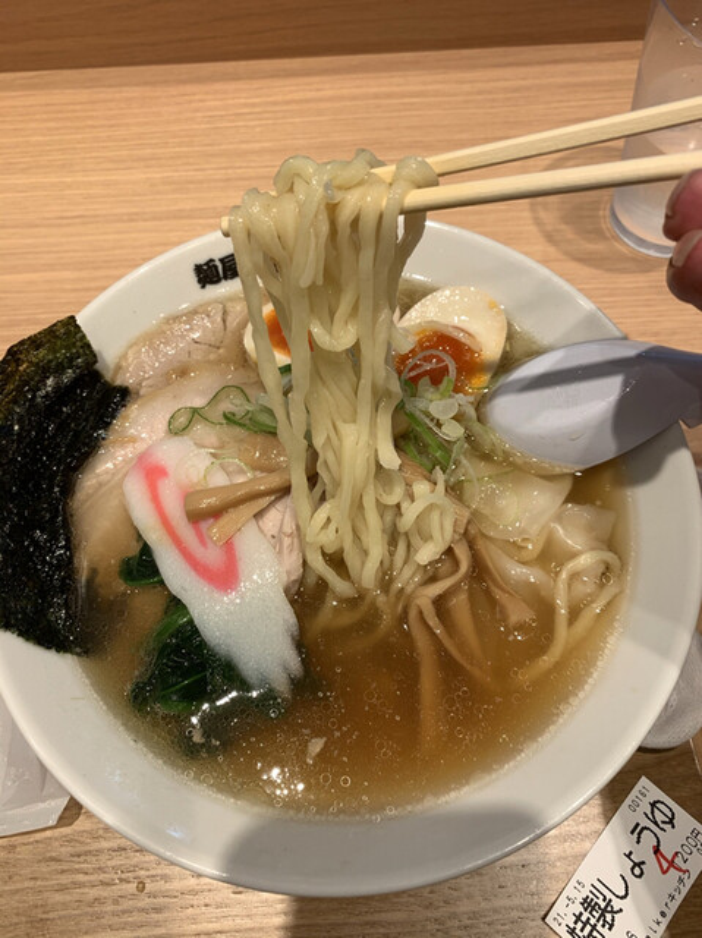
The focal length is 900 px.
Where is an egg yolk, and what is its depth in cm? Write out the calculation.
Location: (440, 365)
Endpoints: (397, 355), (484, 374)
Size in the image = √((484 − 397)² + (374 − 355)²) = 89 px
Real size ≈ 2.9 cm
Depth = focal length × real size / size in the image = 900 × 2.9 / 89 = 29.3 cm
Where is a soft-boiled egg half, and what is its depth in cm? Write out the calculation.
Location: (455, 337)
Endpoints: (399, 373), (501, 308)
Size in the image = √((501 − 399)² + (373 − 308)²) = 121 px
Real size ≈ 4.0 cm
Depth = focal length × real size / size in the image = 900 × 4.0 / 121 = 29.8 cm
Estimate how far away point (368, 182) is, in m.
0.21
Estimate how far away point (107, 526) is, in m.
0.27
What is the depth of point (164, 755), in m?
0.24
